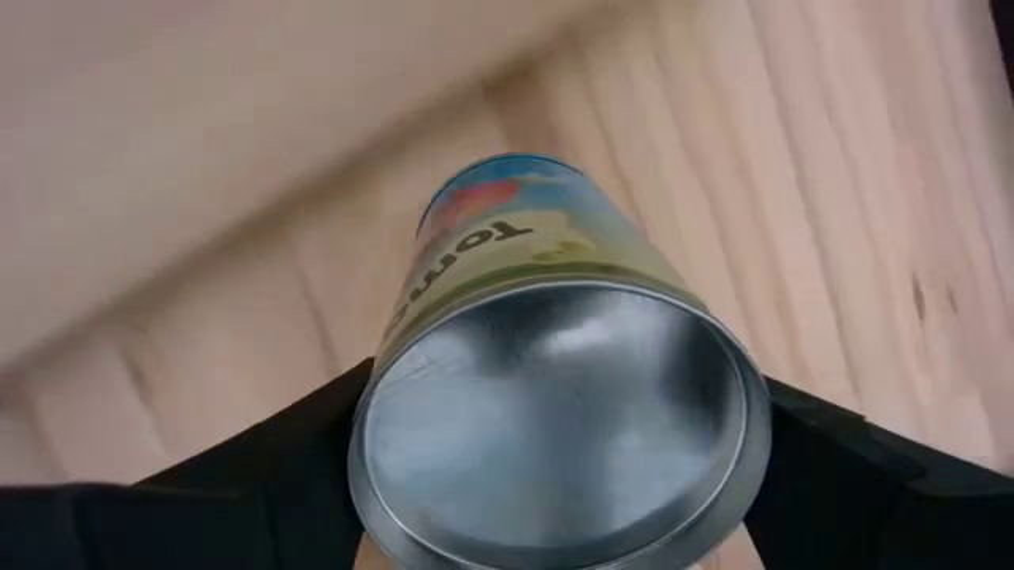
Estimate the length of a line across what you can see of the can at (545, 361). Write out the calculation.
True span ~ 5.8 cm
Edges: (376, 361), (753, 361)
Span in the image = 753 - 376 = 377 px
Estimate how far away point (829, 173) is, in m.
0.274
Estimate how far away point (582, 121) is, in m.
0.256
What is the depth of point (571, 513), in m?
0.090
